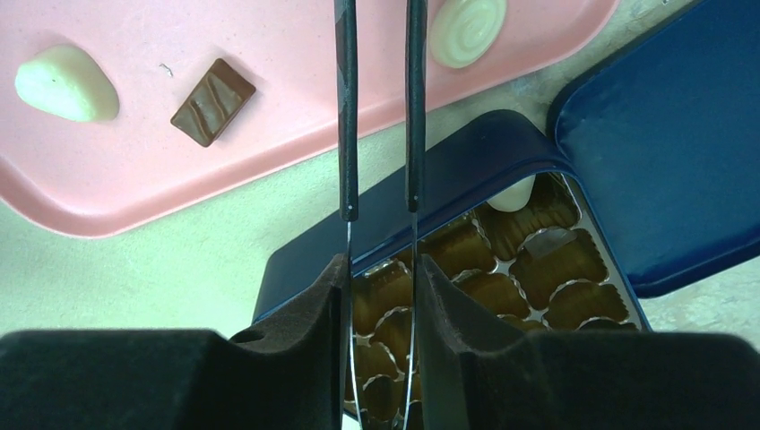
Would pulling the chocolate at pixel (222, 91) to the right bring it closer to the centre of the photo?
Yes
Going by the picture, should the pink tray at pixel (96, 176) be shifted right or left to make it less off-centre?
Right
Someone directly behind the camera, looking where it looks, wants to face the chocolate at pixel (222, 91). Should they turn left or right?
Left
